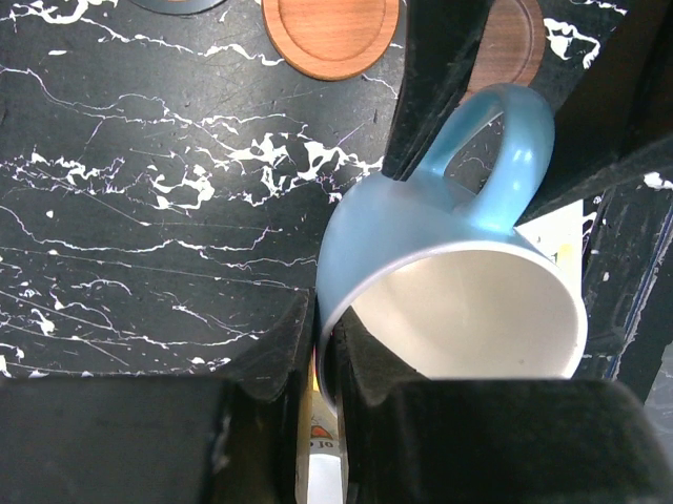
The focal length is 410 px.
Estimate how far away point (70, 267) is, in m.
0.287
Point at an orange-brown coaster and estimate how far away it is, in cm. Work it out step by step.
Location: (330, 39)
Edge pixels: (271, 40), (390, 40)
Size in pixels = 390 − 271 = 119 px
Physical size ≈ 7.8 cm
Depth = focal length × physical size ÷ size in pixels = 410 × 7.8 ÷ 119 = 26.9 cm
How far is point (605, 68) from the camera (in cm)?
9.8
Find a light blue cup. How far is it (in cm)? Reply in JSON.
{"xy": [424, 228], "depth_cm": 11.4}
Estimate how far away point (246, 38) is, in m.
0.266
